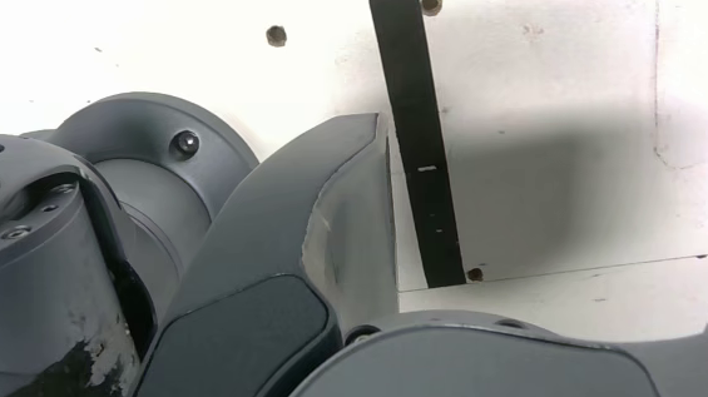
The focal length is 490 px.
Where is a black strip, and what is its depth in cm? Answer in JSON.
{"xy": [394, 3], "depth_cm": 19.4}
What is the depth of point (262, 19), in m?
0.199
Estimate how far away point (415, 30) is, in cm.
19.9
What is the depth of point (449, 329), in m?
0.061
